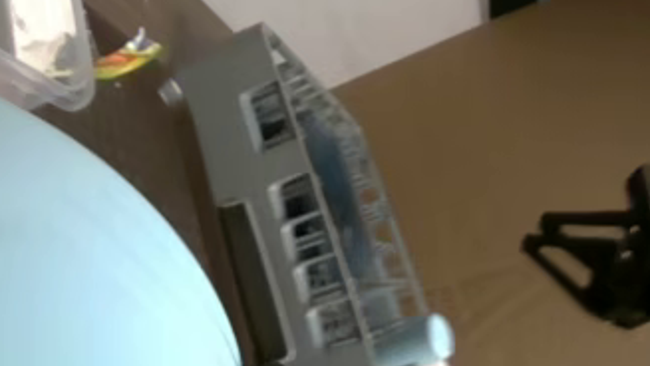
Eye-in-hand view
Depth to the spot at (197, 66), please. Tell me briefly.
That's 25.0 inches.
Could you check if the spot at (615, 225) is closer to the camera than 49 inches?
Yep
If I drew a straight line from the spot at (197, 66) to the spot at (499, 327), how long would it be? Tell me briefly.
Close to 27.5 inches.
Using depth, how far is the spot at (615, 225) from the spot at (567, 30)? Tell me briefly.
Roughly 28.1 inches.
Please report the distance between the lens and the spot at (583, 4). Tell me briefly.
Depth: 45.2 inches.
In this picture, how far from the camera is the spot at (394, 243)? Tell me briefly.
That's 41.3 inches.
